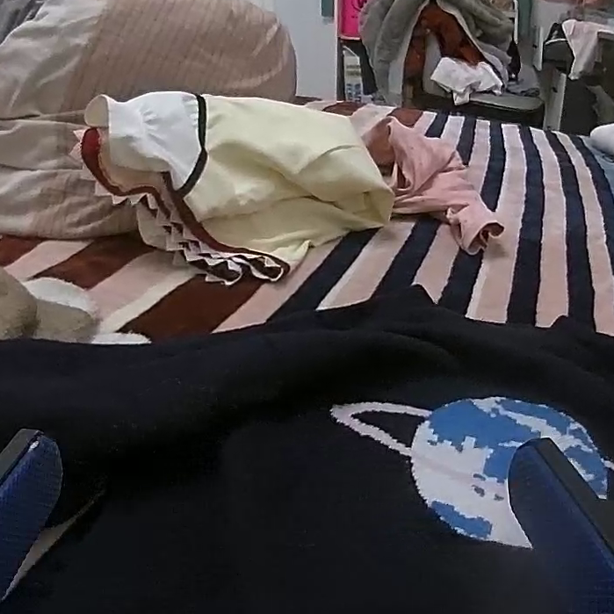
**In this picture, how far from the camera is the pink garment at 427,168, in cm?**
about 72.9 cm

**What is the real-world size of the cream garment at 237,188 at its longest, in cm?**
about 35.2 cm

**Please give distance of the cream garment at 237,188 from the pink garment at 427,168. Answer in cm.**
about 30.1 cm

